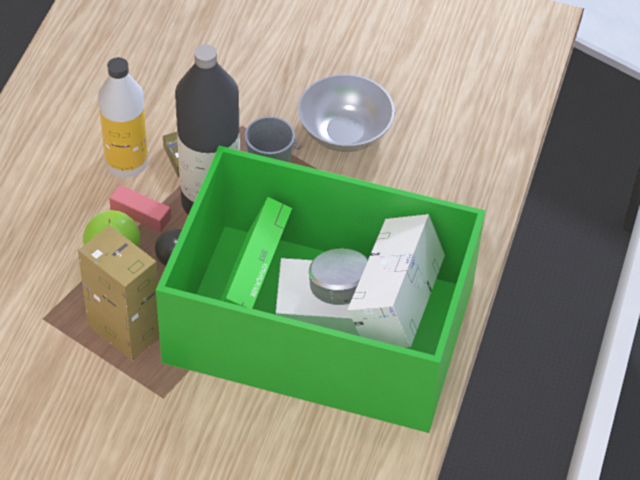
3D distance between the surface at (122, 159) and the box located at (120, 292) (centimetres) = 34
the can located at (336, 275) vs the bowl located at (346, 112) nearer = can
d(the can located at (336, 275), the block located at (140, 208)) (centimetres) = 35
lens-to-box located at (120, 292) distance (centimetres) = 226
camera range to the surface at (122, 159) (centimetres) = 254
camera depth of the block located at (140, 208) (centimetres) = 250
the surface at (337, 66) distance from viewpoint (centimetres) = 273
